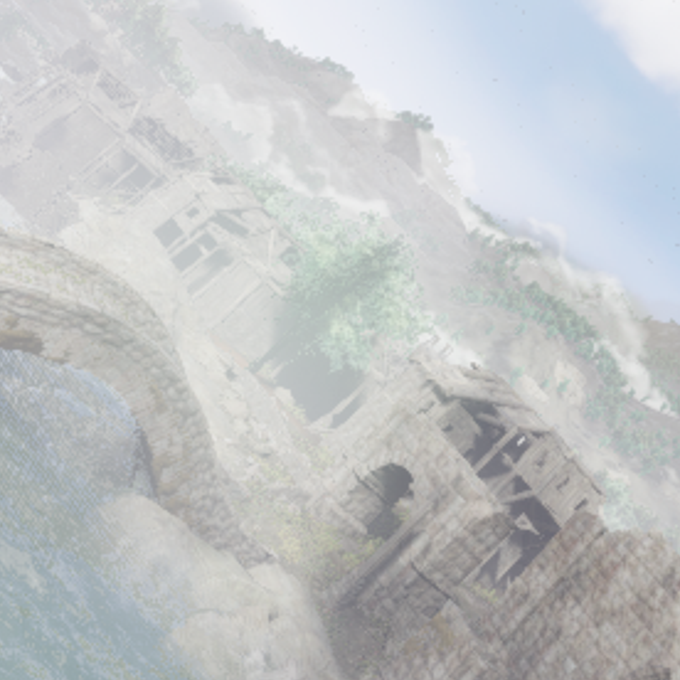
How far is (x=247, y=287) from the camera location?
60486 mm

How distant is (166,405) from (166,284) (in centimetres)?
2898

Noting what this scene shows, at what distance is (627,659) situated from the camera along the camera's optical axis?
88.8 feet

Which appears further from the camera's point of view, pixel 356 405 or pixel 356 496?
pixel 356 405

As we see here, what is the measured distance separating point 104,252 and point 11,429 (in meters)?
28.3

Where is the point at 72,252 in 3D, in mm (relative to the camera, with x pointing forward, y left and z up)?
(27366, 8145, 3059)

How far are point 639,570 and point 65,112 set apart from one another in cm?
6973

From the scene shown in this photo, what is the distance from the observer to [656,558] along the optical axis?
92.1ft

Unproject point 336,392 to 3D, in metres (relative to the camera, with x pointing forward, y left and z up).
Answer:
(63.64, -0.23, -3.54)

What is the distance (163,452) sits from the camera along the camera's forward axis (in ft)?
91.5

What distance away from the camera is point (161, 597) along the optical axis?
27.2 m

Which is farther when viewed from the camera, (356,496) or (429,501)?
(356,496)

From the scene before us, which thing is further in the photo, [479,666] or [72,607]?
[479,666]

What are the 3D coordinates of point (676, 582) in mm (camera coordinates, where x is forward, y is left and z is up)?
(27174, -11428, -8081)

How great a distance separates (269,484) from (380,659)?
32.4 ft

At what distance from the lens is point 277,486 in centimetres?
3750

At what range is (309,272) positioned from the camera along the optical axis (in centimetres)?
5629

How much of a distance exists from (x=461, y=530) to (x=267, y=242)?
35056 millimetres

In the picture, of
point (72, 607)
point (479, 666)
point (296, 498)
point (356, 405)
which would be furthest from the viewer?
point (356, 405)

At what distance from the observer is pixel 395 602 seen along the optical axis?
33926 millimetres

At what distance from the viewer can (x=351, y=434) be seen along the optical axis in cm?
5032

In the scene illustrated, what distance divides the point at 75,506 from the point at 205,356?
19836mm

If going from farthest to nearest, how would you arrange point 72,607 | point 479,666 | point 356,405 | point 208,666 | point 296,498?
point 356,405 → point 296,498 → point 479,666 → point 208,666 → point 72,607
